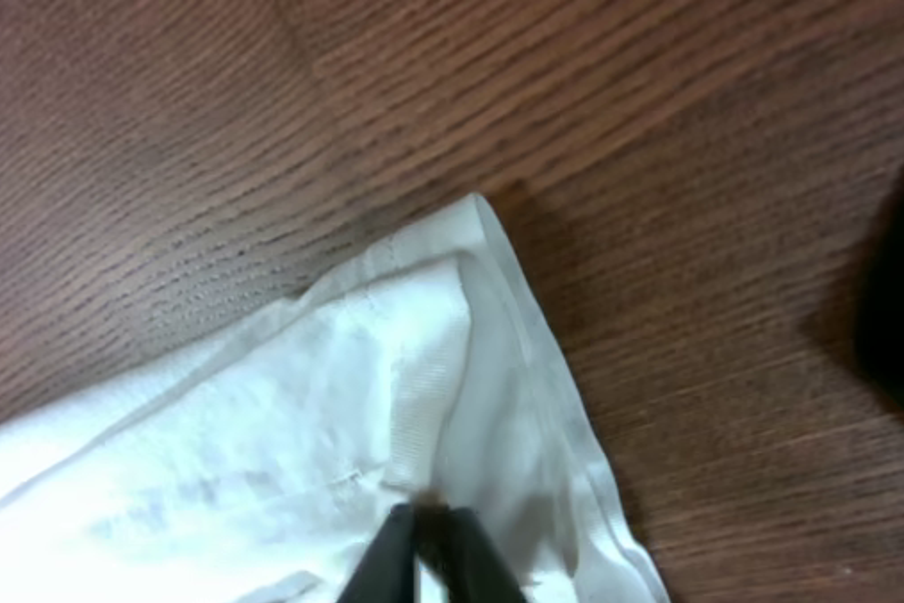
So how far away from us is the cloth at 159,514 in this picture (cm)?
14.8
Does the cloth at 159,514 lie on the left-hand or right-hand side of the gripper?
left
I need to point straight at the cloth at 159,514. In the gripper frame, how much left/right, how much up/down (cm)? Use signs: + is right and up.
[-7.3, -3.6]
